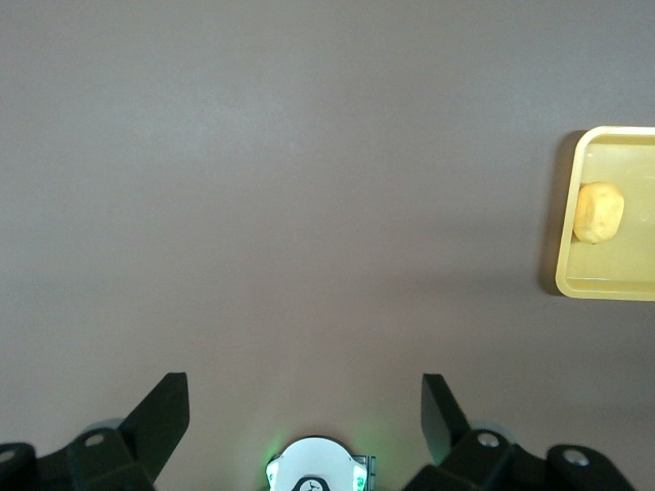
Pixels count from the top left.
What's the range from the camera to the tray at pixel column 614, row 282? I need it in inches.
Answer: Approximately 24.3 inches.
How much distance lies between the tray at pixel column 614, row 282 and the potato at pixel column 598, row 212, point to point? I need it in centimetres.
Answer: Best guess: 13.4 centimetres.
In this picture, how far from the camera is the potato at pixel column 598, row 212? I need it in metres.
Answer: The potato at pixel column 598, row 212 sits about 0.565 metres away.
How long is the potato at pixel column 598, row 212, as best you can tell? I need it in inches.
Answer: Estimated 3.5 inches.
